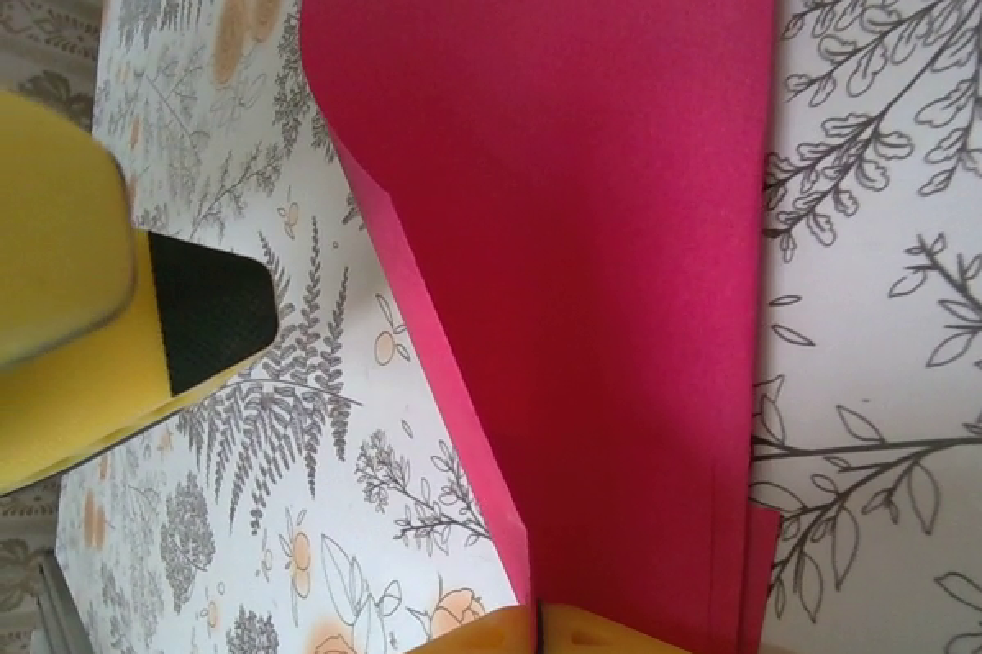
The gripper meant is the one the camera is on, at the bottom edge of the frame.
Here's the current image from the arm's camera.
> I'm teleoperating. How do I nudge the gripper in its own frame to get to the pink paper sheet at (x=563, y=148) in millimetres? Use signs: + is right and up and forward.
(4, 64, 37)
